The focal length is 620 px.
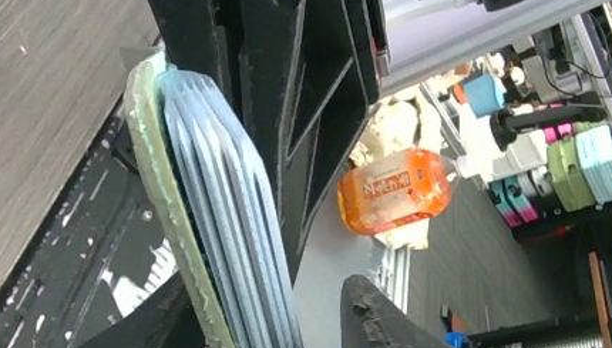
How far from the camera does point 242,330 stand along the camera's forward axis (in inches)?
4.10

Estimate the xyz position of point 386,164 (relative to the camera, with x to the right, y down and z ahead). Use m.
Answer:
(0.116, -0.013, 0.907)

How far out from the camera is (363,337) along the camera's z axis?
0.318ft

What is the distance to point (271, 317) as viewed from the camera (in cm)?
10.7

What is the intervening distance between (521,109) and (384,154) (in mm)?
683

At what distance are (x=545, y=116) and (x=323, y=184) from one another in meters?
1.423

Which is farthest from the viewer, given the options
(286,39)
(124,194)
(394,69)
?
(394,69)

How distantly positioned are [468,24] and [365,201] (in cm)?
29.0

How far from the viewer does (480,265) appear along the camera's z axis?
4533mm

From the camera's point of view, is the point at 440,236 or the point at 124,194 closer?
the point at 124,194

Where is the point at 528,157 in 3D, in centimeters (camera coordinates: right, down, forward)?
(176.0, -12.6, 495.2)

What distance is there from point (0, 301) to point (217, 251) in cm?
40.7

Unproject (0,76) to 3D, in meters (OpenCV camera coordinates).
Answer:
(-0.256, -0.082, 0.506)

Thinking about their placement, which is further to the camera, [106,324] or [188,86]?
[106,324]

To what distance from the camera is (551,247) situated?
590.6 cm

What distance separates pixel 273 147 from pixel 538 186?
17.320 feet

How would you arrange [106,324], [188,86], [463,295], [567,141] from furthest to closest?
[567,141]
[463,295]
[106,324]
[188,86]

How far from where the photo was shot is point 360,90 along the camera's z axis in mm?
208

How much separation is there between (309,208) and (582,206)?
5268 mm

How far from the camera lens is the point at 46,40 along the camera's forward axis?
56.2cm

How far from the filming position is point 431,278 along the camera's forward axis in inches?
144.07

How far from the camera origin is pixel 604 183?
469.4 centimetres
